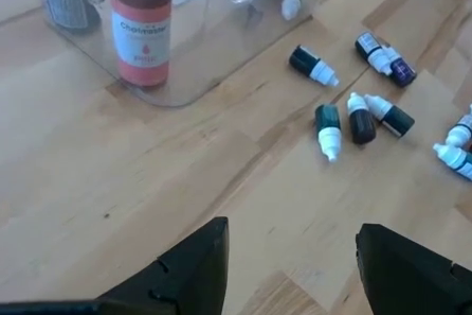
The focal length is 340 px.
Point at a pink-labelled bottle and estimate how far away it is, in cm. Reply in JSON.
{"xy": [141, 1], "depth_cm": 19.6}
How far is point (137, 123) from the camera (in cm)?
24.2
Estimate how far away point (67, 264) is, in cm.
18.7
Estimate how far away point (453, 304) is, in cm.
6.2
